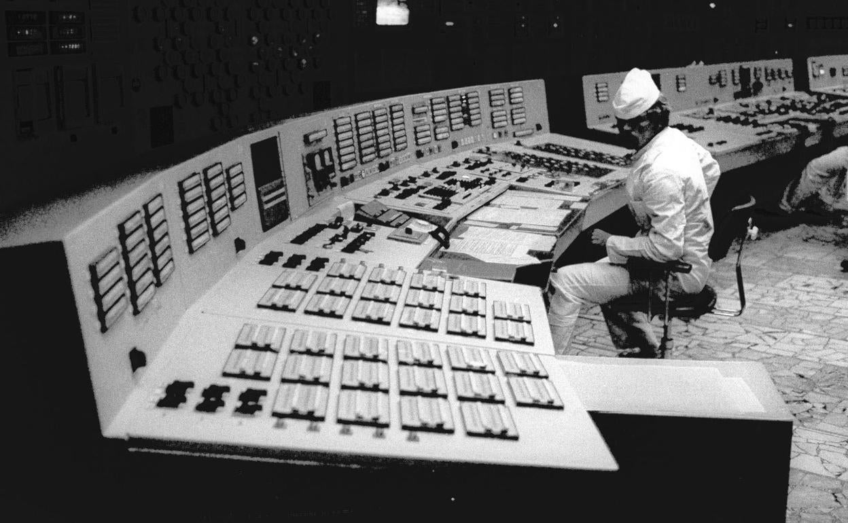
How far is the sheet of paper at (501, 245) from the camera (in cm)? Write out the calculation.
Endpoints: (450, 239), (550, 251)
True size ≈ 33.8 cm
Apparent size = √((550 − 450)² + (251 − 239)²) = 101 px
Focal length ≈ 780 px
Depth = focal length × true size / apparent size = 780 × 33.8 / 101 = 261.0 cm
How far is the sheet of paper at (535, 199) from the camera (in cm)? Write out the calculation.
Endpoints: (491, 200), (571, 204)
True size ≈ 33.3 cm
Apparent size = √((571 − 491)² + (204 − 200)²) = 80 px
Depth = focal length × true size / apparent size = 780 × 33.3 / 80 = 324.7 cm
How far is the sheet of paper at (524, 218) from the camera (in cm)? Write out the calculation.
Endpoints: (471, 214), (564, 219)
True size ≈ 35.7 cm
Apparent size = √((564 − 471)² + (219 − 214)²) = 93 px
Depth = focal length × true size / apparent size = 780 × 35.7 / 93 = 299.4 cm
